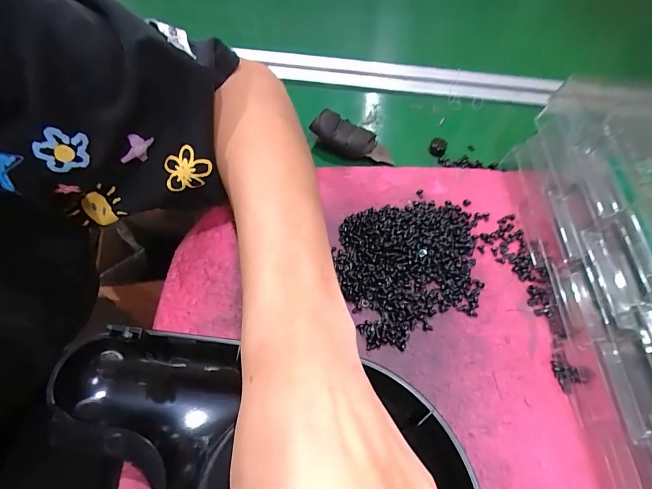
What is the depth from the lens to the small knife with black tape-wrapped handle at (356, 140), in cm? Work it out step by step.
Edges: (312, 121), (393, 165)
True size across the line of sight ≈ 7.7 cm
Size in pixels = √((393 − 312)² + (165 − 121)²) = 92 px
Focal length ≈ 370 px
Depth = focal length × true size ÷ size in pixels = 370 × 7.7 ÷ 92 = 31.0 cm
